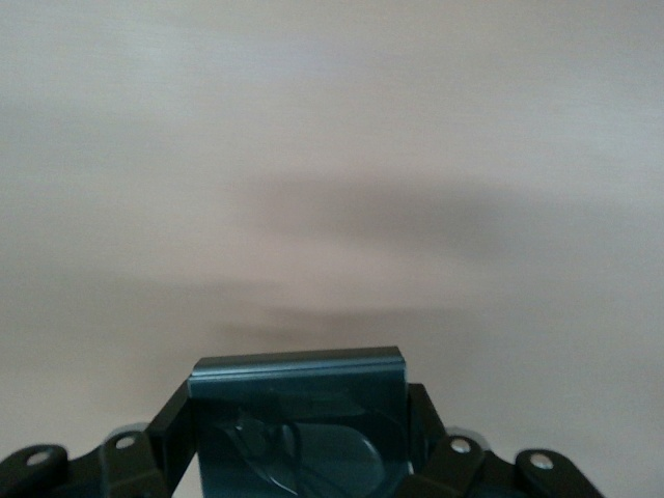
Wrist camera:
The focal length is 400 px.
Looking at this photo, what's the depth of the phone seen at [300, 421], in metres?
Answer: 0.134
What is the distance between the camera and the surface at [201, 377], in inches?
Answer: 5.2
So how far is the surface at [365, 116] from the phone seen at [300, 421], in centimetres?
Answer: 13.8
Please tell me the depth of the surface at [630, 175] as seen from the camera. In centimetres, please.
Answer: 20.5
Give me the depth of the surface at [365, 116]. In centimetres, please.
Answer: 19.3
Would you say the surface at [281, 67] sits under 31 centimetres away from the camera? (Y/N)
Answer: Y.
